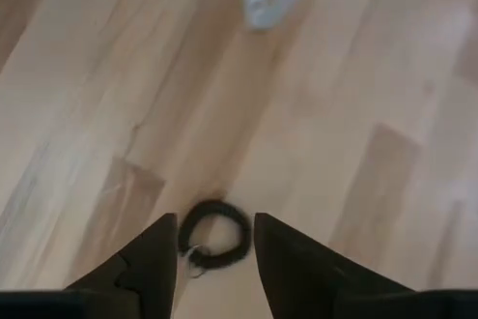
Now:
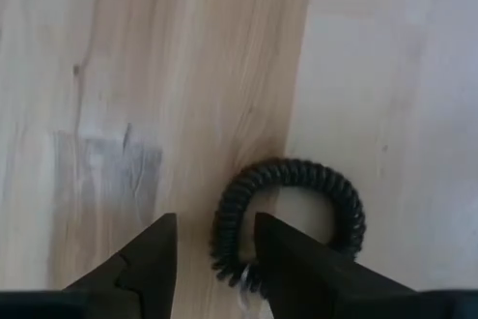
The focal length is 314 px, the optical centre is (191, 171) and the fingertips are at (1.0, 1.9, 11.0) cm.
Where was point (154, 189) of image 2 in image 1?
[154, 203]
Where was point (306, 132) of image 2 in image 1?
[241, 189]
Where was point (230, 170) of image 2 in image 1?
[195, 201]
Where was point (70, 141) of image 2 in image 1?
[120, 162]
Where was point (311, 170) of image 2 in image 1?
[235, 211]
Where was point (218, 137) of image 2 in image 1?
[196, 180]
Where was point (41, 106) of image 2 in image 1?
[110, 140]
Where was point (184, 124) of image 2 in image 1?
[180, 171]
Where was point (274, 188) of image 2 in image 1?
[215, 215]
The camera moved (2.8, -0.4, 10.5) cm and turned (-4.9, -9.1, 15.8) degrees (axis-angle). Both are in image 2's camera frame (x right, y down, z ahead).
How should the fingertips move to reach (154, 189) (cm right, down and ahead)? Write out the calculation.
Same point in image 1: (154, 203)
Lens distortion: small
Corrected for the turn = (154, 203) rotated by (4.9, 9.1, -15.8) degrees = (210, 178)
Disparity in x = 210 − 154 = 56 px
Pixels from centre = 210 − 191 = 19 px
Depth = (focal length × move right − pixels from centre × move ahead) ÷ disparity = (314 × 2.8 − 19 × 10.5) ÷ 56 = (879.2 − 199.5) ÷ 56 = 679.7 ÷ 56 = 12.1 cm
Right of the camera = (x − centre x) × depth ÷ focal length = (154 − 191) × 12.1 ÷ 314 = -1.4 cm
Down from the camera = (y − centre y) × depth ÷ focal length = (189 − 171) × 12.1 ÷ 314 = 0.7 cm
From the fingertips = (right, down, depth) − fingertips = (-1.4, 0.7, 12.1) − (1.0, 1.9, 11.0) = (-2.4, -1.2, 1.1) cm
If I closed now, would that point be between the fingertips? maybe
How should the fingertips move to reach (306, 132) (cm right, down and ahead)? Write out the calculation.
Same point in image 1: (241, 189)
Lens distortion: small, but the parallax is too slight for a reliable depth
Depth by eye ≈ 11.5 cm
Right of the camera = (x − centre x) × depth ÷ focal length = (306 − 191) × 11.5 ÷ 314 = 4.2 cm
Down from the camera = (y − centre y) × depth ÷ focal length = (132 − 171) × 11.5 ÷ 314 = -1.4 cm
From the fingertips = (right, down, depth) − fingertips = (4.2, -1.4, 11.5) − (1.0, 1.9, 11.0) = (3.2, -3.3, 0.5) cm
If I closed now, would that point be between the fingertips? no
